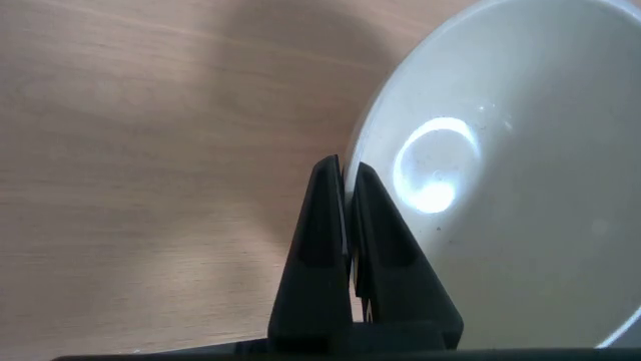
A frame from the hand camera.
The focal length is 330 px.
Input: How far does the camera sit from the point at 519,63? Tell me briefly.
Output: Around 137 millimetres.
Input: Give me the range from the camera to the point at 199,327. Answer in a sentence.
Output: It's 139 millimetres away.
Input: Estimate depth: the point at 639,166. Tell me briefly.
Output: About 139 millimetres from the camera.
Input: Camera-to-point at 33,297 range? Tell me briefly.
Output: Maybe 120 millimetres.
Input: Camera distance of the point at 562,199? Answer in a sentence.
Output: It's 159 millimetres away.
